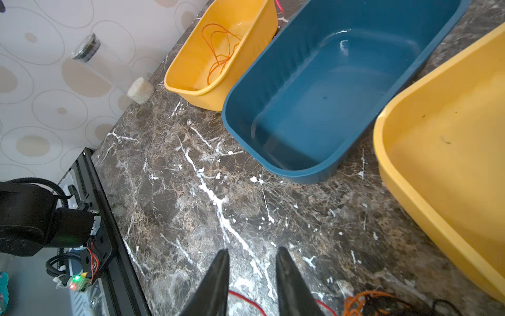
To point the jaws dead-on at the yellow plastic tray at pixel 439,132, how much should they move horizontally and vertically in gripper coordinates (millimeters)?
Right: 184 millimeters, up: 30 millimeters.
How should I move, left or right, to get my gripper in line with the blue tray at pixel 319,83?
Right.
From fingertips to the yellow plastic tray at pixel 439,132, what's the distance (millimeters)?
211 millimeters.
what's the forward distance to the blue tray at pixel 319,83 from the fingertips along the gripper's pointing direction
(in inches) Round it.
8 inches.
